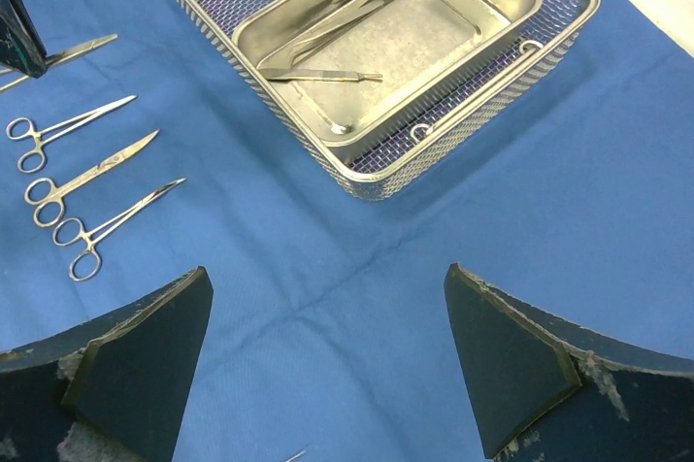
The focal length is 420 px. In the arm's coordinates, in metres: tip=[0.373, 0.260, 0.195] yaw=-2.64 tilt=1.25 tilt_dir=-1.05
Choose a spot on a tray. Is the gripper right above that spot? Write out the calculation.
Tray: at (377, 175)
Spot straight below the gripper: (343, 336)
Gap right in the image ≈ 0.026 m
Gap up in the image ≈ 0.100 m
Image right, in the arm's axes = (cos(yaw), sin(yaw)) = (cos(-2.64), sin(-2.64)) = (-0.877, -0.481)
Image up, in the arm's axes = (-sin(yaw), cos(yaw)) = (0.481, -0.877)
Move = gap right × image right + gap up × image up = 0.026 × (-0.877, -0.481) + 0.100 × (0.481, -0.877) = (0.025, -0.100) m
Target = tip + move = (0.373, 0.260) + (0.025, -0.100) = (0.398, 0.160) m
Distance to move = √(0.025² + (-0.100)²) = 0.103 m
Lined up (within 0.02 m)? 0.103 ≥ 0.02, so no
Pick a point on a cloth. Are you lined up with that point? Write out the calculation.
Cloth: at (582, 204)
Spot straight below the gripper: (343, 336)
Gap right in the image ≈ 0.193 m
Gap up in the image ≈ 0.101 m
Image right, in the arm's axes = (cos(yaw), sin(yaw)) = (cos(-2.64), sin(-2.64)) = (-0.877, -0.481)
Image up, in the arm's axes = (-sin(yaw), cos(yaw)) = (0.481, -0.877)
Move = gap right × image right + gap up × image up = 0.193 × (-0.877, -0.481) + 0.101 × (0.481, -0.877) = (-0.121, -0.181) m
Target = tip + move = (0.373, 0.260) + (-0.121, -0.181) = (0.252, 0.079) m
Distance to move = √((-0.121)² + (-0.181)²) = 0.218 m
Lined up (within 0.02 m)? 0.218 ≥ 0.02, so no
